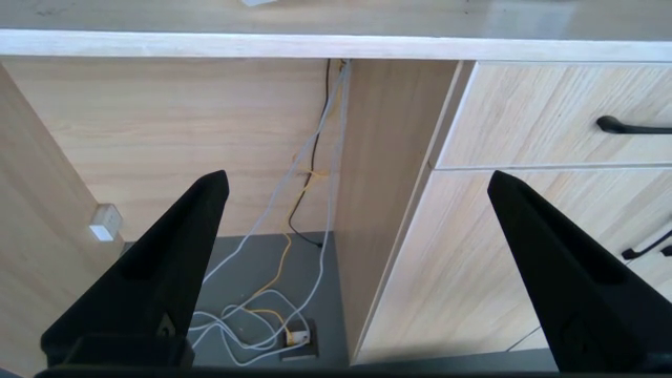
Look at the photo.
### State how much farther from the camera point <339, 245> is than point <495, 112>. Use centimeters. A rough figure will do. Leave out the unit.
79

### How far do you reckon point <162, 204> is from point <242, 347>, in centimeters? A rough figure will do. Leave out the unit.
51

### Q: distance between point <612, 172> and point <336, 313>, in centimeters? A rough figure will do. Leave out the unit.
87

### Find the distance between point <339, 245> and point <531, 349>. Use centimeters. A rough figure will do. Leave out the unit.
61

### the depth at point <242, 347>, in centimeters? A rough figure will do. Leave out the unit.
105

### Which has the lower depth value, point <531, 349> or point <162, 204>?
point <531, 349>

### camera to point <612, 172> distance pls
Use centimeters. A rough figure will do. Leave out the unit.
42

